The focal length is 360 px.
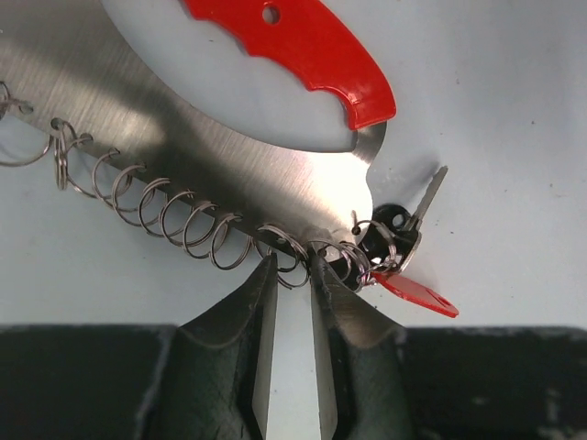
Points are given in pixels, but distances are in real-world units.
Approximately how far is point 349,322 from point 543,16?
15.7cm

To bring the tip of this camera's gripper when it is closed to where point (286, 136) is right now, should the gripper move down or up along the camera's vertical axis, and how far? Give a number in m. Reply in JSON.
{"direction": "up", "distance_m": 0.052}

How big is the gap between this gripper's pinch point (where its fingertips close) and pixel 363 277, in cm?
3.2

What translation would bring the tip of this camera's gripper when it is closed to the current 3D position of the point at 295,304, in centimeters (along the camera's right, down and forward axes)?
(0.1, 2.1, 1.8)

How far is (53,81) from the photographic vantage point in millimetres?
124

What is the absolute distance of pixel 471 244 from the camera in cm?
17.5

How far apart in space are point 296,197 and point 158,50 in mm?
75

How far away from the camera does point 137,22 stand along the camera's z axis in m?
0.124

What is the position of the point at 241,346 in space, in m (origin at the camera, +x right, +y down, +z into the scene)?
(-0.010, 0.022, 0.065)

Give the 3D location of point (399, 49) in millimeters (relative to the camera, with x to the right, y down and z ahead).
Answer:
(41, -70, 142)

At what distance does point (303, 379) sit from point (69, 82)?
6.41 inches

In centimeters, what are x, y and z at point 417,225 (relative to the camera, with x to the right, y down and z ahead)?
(5.5, 0.1, 16.1)

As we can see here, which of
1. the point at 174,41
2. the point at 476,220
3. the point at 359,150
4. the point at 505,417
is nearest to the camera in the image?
the point at 505,417

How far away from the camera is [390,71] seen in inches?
5.68

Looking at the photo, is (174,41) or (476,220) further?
(476,220)

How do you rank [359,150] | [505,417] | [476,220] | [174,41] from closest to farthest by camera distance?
[505,417]
[174,41]
[359,150]
[476,220]

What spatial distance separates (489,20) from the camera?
0.477 feet

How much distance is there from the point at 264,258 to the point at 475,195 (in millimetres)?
103

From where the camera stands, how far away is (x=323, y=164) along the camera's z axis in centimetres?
14.7

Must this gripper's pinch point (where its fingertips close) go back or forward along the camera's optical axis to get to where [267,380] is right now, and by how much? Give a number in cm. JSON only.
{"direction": "back", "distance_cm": 3.7}

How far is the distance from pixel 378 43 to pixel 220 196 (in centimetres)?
8.7

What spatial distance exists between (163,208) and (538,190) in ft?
0.568

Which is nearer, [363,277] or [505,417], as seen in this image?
[505,417]

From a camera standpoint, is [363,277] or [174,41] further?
[363,277]

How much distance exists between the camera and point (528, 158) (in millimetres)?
167

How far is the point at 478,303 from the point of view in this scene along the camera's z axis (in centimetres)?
18.6

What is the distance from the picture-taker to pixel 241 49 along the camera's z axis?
13.2cm
